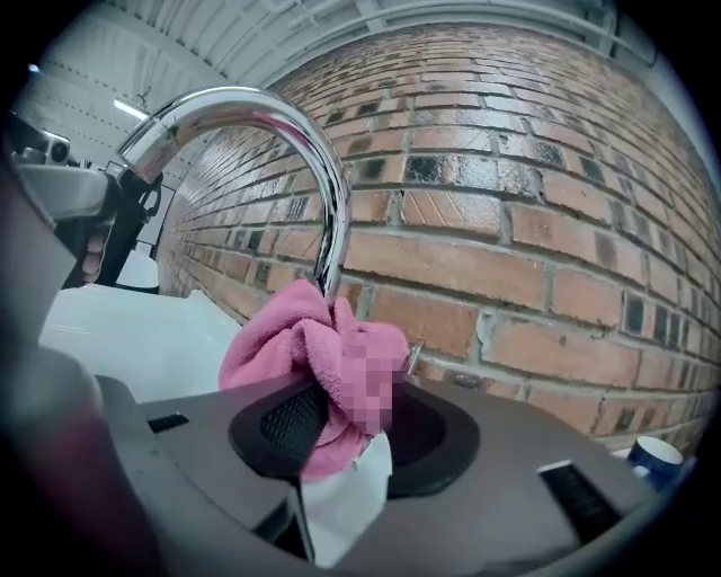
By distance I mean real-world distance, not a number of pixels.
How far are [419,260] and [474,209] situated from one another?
0.283 feet

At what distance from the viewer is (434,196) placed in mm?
175

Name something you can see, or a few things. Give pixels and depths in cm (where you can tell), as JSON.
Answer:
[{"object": "faucet", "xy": [306, 148], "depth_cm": 8.9}, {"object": "cloth", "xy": [299, 345]}]

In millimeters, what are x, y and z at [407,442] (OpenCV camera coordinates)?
(29, 87, 73)

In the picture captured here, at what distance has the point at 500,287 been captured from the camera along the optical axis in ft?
0.444

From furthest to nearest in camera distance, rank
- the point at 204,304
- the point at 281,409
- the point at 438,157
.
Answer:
the point at 204,304
the point at 438,157
the point at 281,409

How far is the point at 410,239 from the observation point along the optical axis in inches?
7.11

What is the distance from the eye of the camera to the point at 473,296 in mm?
146

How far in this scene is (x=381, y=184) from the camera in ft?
0.676

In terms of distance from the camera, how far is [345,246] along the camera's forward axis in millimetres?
131

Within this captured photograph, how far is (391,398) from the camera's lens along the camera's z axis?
8.2 cm

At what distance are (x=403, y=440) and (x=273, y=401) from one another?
0.246 feet

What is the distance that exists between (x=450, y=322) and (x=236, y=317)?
370 mm

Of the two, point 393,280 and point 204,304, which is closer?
point 393,280

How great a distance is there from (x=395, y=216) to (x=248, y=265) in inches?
11.36

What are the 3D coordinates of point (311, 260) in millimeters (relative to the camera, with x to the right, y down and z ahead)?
(-62, -36, 236)

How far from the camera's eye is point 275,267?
26.7cm

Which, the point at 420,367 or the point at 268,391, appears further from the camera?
the point at 420,367
